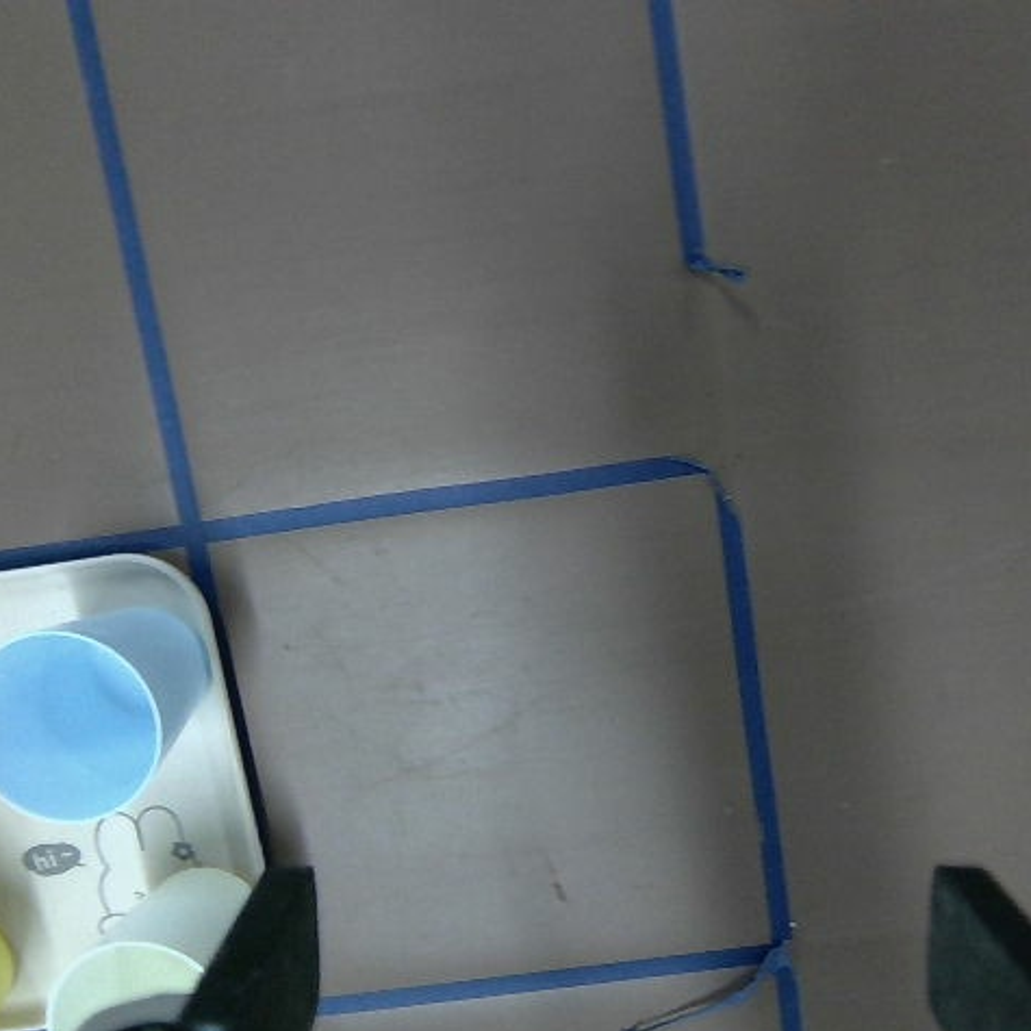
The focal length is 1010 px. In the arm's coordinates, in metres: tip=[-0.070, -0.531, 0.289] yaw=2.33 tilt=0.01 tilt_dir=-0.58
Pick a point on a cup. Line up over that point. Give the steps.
Cup: pixel (74, 710)
Spot straight below the gripper: (591, 576)
Error right in the image ≈ -0.229 m
Error up in the image ≈ -0.051 m
Image right, in the arm's axes = (cos(yaw), sin(yaw)) = (cos(2.33), sin(2.33)) = (-0.688, 0.725)
Image up, in the arm's axes = (-sin(yaw), cos(yaw)) = (-0.725, -0.688)
Move = error right · image right + error up · image up = -0.229 · (-0.688, 0.725) + (-0.051) · (-0.725, -0.688) = (0.195, -0.131) m
Goal = tip + move = (-0.070, -0.531) + (0.195, -0.131) = (0.125, -0.662) m
Distance to move = √(0.195² + (-0.131)²) = 0.235 m
Lined up before the move (within 0.02 m)? 0.235 ≥ 0.02, so no
